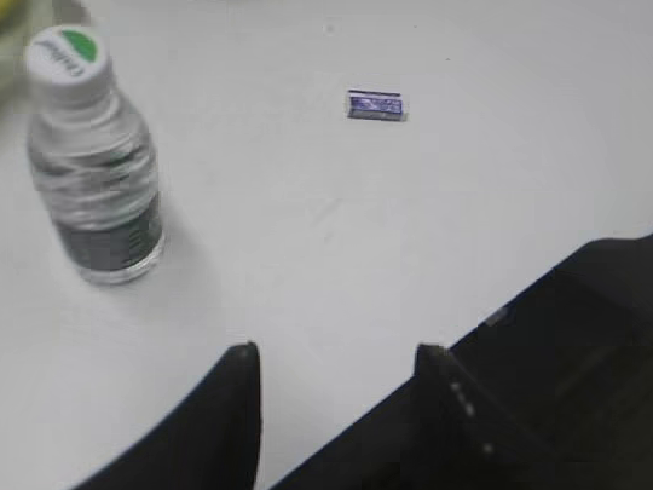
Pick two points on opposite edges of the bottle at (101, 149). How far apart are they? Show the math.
Physical size: about 5.4 cm
Edges: (33, 174), (149, 133)
Size in pixels = sqrt((149 - 33)^2 + (174 - 133)^2) = 123 px
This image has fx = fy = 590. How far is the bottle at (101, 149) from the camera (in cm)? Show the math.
Distance = focal length * physical size / size in pixels = 590 * 5.4 / 123 = 25.9 cm
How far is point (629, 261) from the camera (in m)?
0.473
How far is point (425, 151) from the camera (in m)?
0.454
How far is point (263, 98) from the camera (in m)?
0.452
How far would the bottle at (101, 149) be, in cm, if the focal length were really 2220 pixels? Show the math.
Distance = focal length * physical size / size in pixels = 2220 * 5.4 / 123 = 97.5 cm
